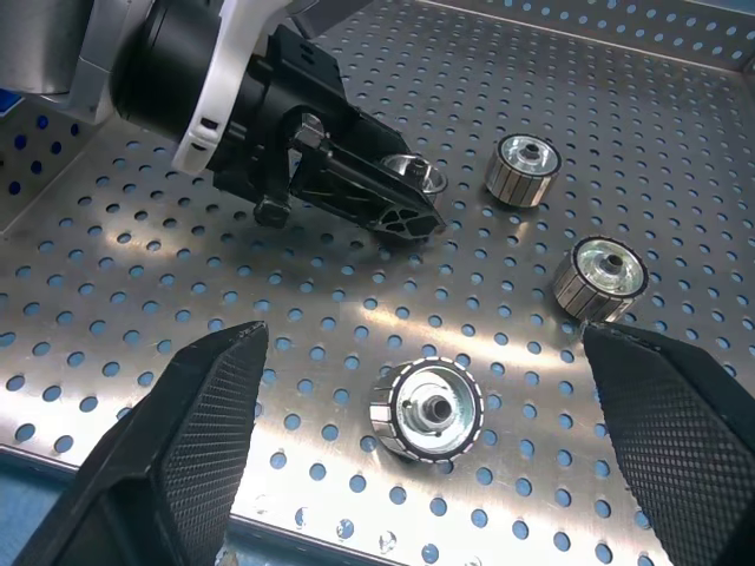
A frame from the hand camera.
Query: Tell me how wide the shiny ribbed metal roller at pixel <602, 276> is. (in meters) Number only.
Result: 0.037
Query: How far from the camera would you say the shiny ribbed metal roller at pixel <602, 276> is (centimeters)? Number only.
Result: 22.1
